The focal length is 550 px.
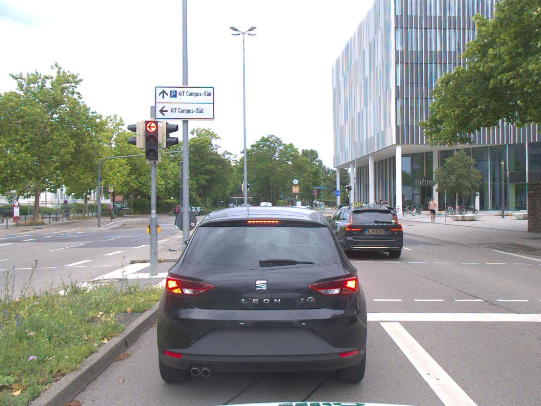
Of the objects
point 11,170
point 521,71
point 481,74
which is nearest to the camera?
point 521,71

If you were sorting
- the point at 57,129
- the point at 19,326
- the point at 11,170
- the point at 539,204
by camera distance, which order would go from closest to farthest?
1. the point at 19,326
2. the point at 539,204
3. the point at 11,170
4. the point at 57,129

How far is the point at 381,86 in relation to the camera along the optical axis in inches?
2794

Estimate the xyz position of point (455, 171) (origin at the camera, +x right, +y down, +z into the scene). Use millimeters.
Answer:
(17104, -2829, 49908)

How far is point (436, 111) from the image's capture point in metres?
24.5

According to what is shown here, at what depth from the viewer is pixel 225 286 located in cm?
404

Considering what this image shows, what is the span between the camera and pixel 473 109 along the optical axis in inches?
805

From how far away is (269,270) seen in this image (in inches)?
159

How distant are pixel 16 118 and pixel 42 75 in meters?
6.21

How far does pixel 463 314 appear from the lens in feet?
24.2

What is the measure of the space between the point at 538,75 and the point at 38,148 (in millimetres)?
39373

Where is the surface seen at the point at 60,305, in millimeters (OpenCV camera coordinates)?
(-2689, 1248, 7104)

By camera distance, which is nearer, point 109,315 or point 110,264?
point 109,315

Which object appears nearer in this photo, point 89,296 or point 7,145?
point 89,296

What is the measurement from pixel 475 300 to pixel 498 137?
63798mm

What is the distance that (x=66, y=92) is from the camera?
156 ft

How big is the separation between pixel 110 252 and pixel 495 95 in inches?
636

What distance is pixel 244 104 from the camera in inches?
1670

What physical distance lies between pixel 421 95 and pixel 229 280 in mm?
65653

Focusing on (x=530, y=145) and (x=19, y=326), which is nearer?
(x=19, y=326)

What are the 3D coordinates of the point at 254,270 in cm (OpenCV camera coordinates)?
(-12, 49, 415)

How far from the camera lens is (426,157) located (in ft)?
252

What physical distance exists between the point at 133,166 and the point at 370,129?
33046 mm
